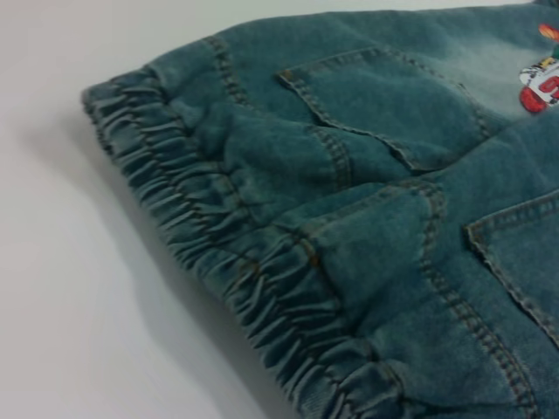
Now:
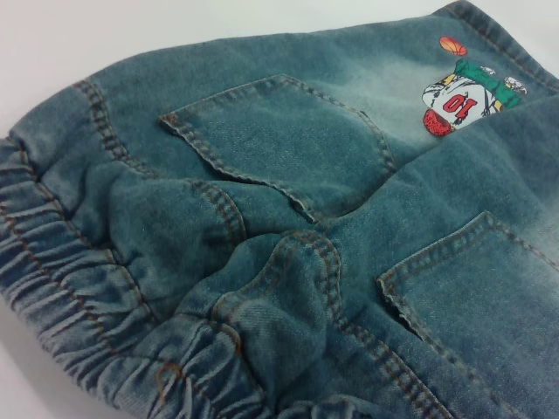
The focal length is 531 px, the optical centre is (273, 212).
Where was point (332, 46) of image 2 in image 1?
[433, 25]
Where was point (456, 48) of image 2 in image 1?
[554, 35]
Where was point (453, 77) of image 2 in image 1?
[551, 60]
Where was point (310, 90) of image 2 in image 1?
[412, 61]
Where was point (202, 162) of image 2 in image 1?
[311, 114]
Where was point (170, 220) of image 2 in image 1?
[286, 154]
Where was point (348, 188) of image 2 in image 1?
[444, 148]
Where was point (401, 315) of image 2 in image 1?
[486, 261]
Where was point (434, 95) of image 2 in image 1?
[530, 76]
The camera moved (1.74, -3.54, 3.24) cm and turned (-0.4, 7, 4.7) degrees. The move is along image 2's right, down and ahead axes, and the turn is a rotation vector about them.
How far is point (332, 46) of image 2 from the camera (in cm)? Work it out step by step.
Same point in image 1: (433, 25)
Lens distortion: small
Corrected for the turn = (433, 25) rotated by (0.4, -7, -4.7) degrees = (349, 16)
Parallax in y = 16 − 46 = -30 px
Pixels from centre = 16 − 212 = -196 px
Depth = (focal length × move down − pixels from centre × move ahead) / parallax = (531 × (-3.54) − (-196) × 3.24) / (-30) = (-1879.74 − (-635.04)) / (-30) = -1244.7 / (-30) = 41.5 cm
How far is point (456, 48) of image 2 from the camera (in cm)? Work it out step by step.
Same point in image 1: (554, 35)
Lens distortion: small
Corrected for the turn = (554, 35) rotated by (0.4, -7, -4.7) degrees = (462, 22)
Parallax in y = 22 − 48 = -26 px
Pixels from centre = 22 − 212 = -190 px
Depth = (focal length × move down − pixels from centre × move ahead) / parallax = (531 × (-3.54) − (-190) × 3.24) / (-26) = (-1879.74 − (-615.6)) / (-26) = -1264.14 / (-26) = 48.6 cm
